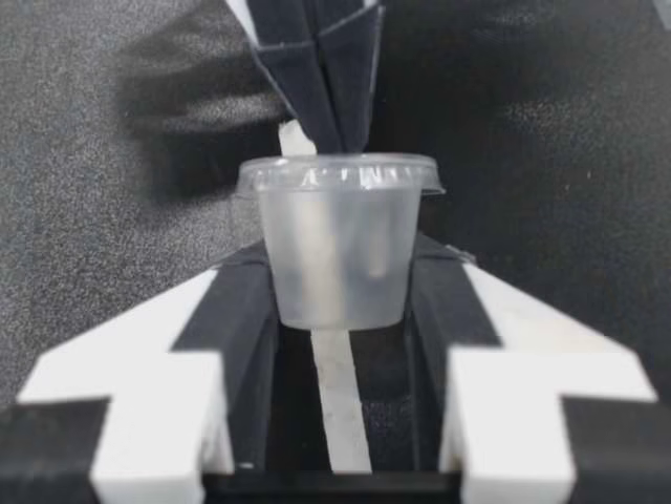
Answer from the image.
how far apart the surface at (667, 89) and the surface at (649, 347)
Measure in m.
I'd say 0.061 m.
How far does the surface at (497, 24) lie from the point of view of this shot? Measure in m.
The depth is 0.166 m.
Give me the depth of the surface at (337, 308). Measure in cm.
The depth is 10.5 cm.
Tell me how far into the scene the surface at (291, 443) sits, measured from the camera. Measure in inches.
5.7 in.
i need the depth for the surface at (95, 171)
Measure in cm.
About 17.1 cm from the camera.
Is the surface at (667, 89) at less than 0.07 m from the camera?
no
